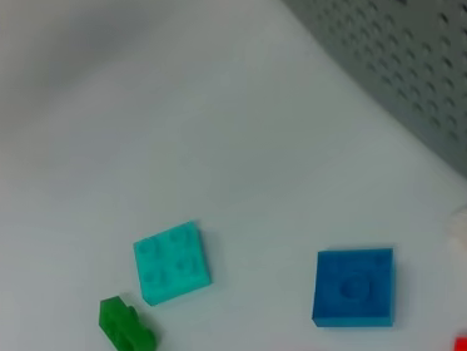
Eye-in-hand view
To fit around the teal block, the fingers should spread 3 centimetres.
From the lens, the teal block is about 35 centimetres away.
